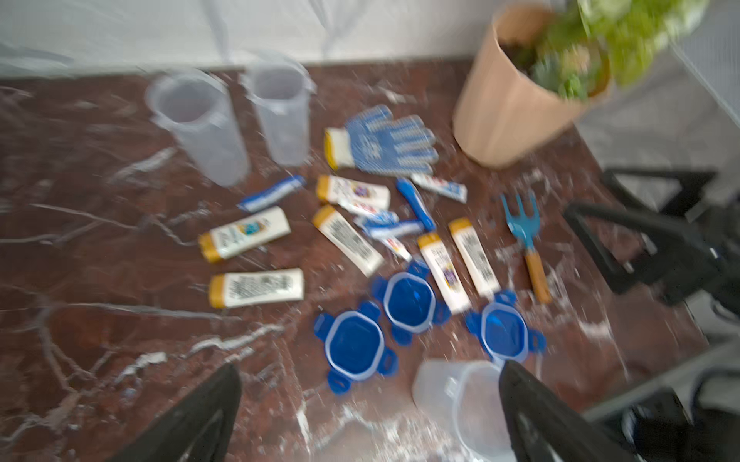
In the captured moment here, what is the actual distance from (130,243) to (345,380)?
35.7 cm

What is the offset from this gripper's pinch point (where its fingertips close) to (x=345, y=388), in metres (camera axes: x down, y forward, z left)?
(0.151, 0.256, 0.030)

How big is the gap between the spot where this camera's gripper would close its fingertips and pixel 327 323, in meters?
0.296

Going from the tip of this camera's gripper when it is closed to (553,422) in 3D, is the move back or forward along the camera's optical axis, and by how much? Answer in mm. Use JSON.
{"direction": "back", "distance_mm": 27}

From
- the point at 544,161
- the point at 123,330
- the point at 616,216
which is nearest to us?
the point at 616,216

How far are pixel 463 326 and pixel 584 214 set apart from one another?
0.245 metres

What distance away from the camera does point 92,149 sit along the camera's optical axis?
407mm

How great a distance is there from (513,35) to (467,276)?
403 mm

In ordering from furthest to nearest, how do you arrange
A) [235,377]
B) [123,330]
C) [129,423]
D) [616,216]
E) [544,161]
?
[544,161] → [123,330] → [129,423] → [616,216] → [235,377]

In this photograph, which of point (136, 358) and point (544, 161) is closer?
point (136, 358)

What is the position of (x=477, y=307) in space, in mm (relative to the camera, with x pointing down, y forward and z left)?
(119, 428, -182)

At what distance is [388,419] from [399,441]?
0.028 meters

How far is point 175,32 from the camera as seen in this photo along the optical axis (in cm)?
46.8

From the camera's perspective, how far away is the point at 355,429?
0.340 m

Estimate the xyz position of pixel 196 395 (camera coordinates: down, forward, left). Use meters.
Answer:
(0.046, 0.077, 0.051)

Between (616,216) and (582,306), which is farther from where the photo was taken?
(582,306)

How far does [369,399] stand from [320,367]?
79 mm

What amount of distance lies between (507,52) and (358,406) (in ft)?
1.950

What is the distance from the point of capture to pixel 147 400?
313 mm

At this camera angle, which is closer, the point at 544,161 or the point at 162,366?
the point at 162,366

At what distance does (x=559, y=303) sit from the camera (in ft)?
1.503

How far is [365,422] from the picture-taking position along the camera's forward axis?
34.6cm

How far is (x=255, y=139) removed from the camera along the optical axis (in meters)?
0.467

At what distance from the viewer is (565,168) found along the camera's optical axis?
1.907 ft

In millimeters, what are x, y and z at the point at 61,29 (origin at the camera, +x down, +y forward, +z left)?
(-307, 420, 498)

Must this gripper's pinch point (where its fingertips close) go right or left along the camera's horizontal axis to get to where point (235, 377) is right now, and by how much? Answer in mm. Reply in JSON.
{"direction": "left", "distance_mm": 48}

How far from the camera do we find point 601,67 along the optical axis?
375 mm
